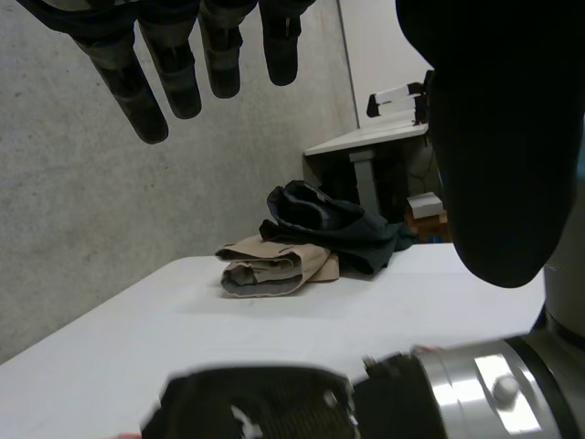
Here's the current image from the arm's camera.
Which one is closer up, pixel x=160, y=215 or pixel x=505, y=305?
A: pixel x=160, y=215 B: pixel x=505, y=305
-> B: pixel x=505, y=305
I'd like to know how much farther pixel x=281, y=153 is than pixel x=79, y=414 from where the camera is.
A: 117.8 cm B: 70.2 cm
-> A: 117.8 cm
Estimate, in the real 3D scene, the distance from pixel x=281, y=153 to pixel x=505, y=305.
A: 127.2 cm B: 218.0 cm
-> A: 127.2 cm
